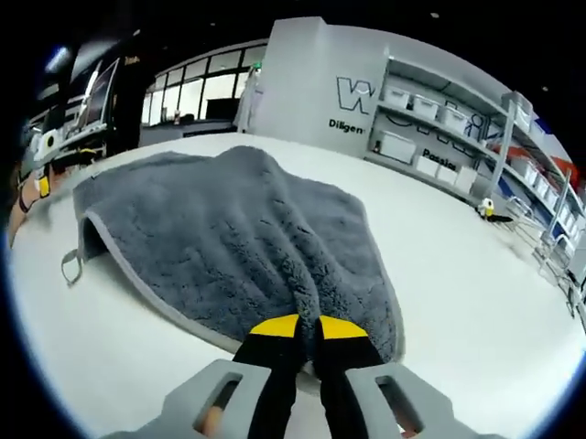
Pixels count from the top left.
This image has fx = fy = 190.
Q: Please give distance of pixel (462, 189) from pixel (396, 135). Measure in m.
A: 0.98 m
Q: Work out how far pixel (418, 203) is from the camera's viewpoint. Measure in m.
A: 0.44 m
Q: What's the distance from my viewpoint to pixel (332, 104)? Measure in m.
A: 2.16 m
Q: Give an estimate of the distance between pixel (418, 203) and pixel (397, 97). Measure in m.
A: 1.78 m
